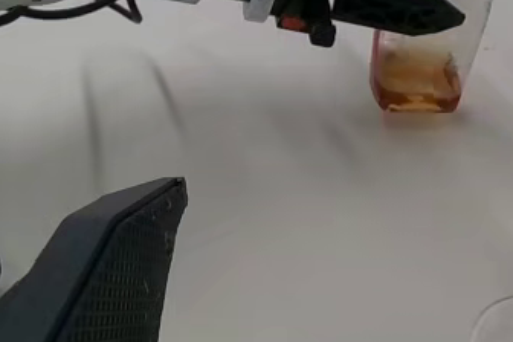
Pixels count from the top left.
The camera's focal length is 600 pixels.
Measured across, the little amber drink at [416, 86] comes to 6 cm.
The camera sees the little amber drink at [416, 86] at a depth of 39 cm.
